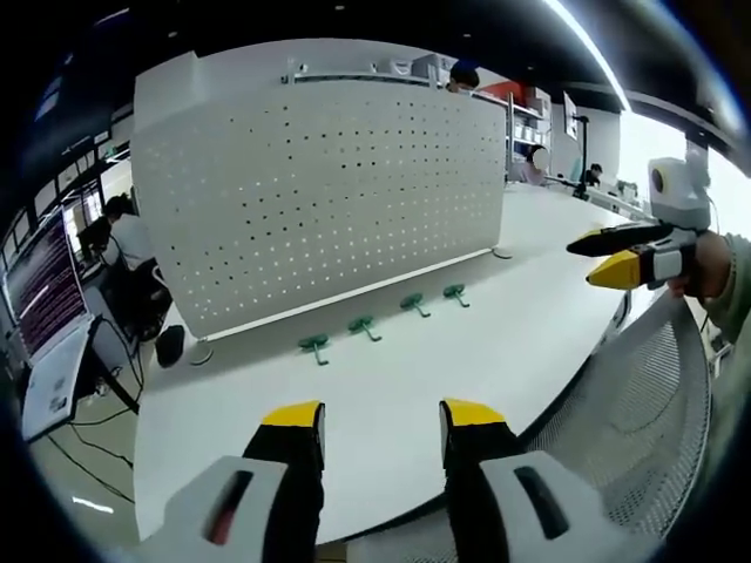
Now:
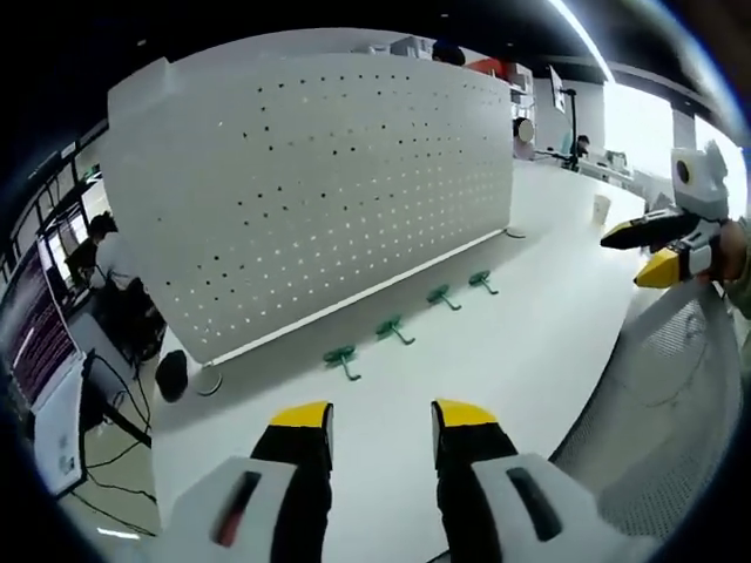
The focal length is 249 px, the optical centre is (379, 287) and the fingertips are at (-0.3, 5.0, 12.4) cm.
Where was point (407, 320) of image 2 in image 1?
[378, 321]
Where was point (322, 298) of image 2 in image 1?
[308, 294]
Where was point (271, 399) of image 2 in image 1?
[251, 373]
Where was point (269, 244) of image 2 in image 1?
[266, 242]
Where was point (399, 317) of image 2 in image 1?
[371, 317]
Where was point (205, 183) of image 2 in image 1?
[220, 184]
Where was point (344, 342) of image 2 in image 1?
[318, 332]
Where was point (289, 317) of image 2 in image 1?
[277, 307]
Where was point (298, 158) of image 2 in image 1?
[308, 169]
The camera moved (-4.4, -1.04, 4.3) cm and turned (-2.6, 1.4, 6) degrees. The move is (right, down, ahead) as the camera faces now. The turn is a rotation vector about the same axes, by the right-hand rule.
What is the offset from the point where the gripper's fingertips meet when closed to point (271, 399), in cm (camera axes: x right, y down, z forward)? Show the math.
In image 1: (251, 373)
Lens distortion: large, but it mostly cancels out here
Without the rotation = (251, 373) rotated by (2.6, -1.4, -6) degrees = (254, 375)
Disparity in y = 375 − 399 = -24 px
Pixels from centre = 375 − 287 = 88 px
Depth = (focal length × move down − pixels from centre × move ahead) / disparity = (249 × (-1.04) − 88 × 4.3) / (-24) = (-258.96 − 378.4) / (-24) = -637.36 / (-24) = 26.6 cm
Right of the camera ≈ -13.4 cm
Down from the camera ≈ 14.0 cm
From the fingertips = (right, down, depth) − fingertips = (-13.4, 14.0, 26.6) − (-0.3, 5.0, 12.4) = (-13.1, 9.0, 14.2) cm
Would closing now pinch that exact spot? no
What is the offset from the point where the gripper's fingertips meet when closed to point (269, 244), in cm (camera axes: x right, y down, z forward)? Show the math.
In image 1: (266, 242)
Lens distortion: too large to triangulate
Depth ≈ 28.8 cm
Right of the camera ≈ -13.8 cm
Down from the camera ≈ -5.3 cm
From the fingertips = (right, down, depth) − fingertips = (-13.8, -5.3, 28.8) − (-0.3, 5.0, 12.4) = (-13.5, -10.3, 16.4) cm
Would closing now pinch that exact spot? no
